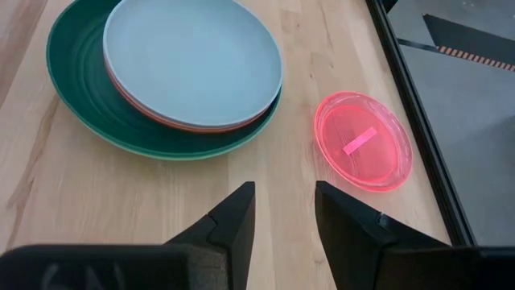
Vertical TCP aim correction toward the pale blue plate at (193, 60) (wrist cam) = up
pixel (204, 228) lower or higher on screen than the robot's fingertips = lower
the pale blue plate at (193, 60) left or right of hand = left
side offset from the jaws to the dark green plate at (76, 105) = left by 18 cm
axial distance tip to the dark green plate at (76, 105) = 14 cm
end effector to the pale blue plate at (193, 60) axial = 22 cm
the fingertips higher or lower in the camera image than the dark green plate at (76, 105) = lower
